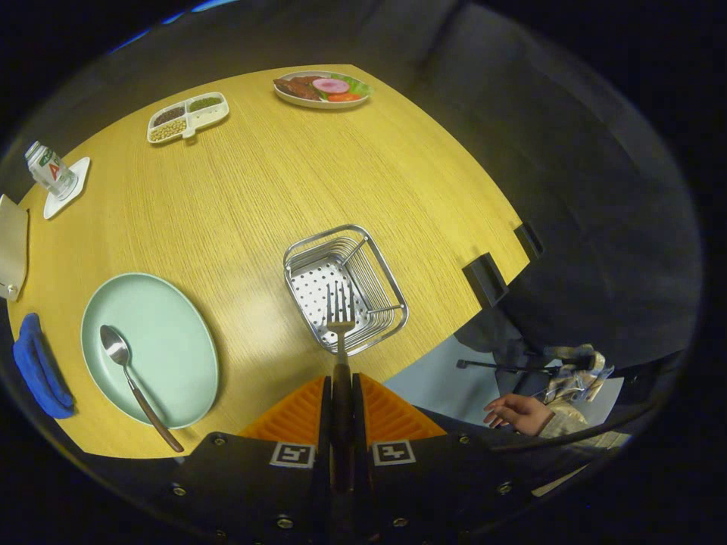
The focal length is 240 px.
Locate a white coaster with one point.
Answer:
(72, 188)

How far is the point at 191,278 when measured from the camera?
0.764ft

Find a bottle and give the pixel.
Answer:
(48, 168)

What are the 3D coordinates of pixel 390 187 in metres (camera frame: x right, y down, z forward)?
(0.043, -0.148, 0.349)

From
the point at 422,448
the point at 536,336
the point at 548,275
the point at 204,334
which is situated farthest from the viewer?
the point at 536,336

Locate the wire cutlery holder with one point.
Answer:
[382,261]

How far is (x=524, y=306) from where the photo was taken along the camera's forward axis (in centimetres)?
93.6

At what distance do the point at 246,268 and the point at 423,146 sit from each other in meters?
0.41

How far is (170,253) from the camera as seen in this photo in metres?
0.23

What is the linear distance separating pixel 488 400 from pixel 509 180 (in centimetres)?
160.6

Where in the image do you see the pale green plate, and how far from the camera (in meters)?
(170, 325), 0.199 meters

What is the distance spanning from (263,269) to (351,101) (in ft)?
1.33

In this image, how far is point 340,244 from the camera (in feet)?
0.81

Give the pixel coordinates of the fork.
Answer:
(339, 314)

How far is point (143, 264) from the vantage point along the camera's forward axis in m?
0.21

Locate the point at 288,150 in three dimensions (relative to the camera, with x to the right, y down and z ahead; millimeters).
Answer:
(-111, -218, 319)

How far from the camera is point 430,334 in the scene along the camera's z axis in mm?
301

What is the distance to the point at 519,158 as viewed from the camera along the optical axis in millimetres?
353

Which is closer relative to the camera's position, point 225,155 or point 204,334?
point 204,334

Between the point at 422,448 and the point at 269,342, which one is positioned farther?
the point at 269,342

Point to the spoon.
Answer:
[116, 347]

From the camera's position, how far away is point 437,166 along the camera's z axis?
398 mm

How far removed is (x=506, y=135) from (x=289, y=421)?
56.7 cm
